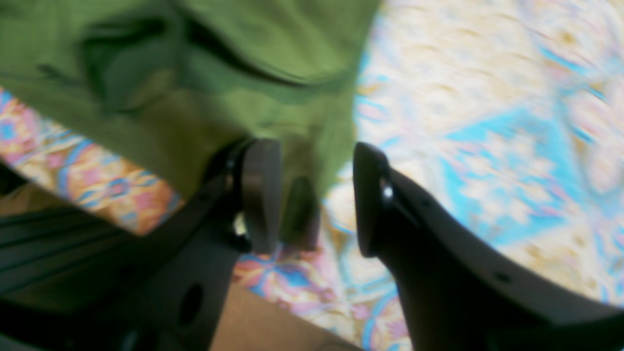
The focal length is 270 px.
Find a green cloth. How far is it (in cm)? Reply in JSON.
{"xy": [172, 77], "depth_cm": 16.6}
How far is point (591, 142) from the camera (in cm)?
18.3
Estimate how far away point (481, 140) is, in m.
0.185
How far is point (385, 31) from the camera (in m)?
0.185
